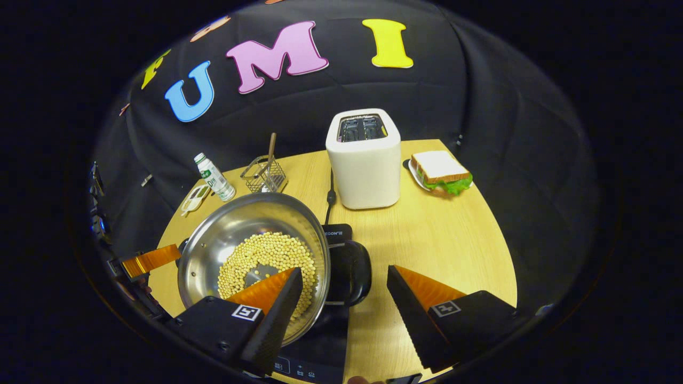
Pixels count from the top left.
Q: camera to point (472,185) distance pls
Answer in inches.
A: Approximately 12.4 in
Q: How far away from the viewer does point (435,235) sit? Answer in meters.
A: Approximately 0.267 m
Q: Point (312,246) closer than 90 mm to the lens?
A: No
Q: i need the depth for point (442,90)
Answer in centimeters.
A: Approximately 47.2 cm
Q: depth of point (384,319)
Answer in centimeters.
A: Approximately 18.2 cm
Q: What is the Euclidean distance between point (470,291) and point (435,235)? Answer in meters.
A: Approximately 0.137 m
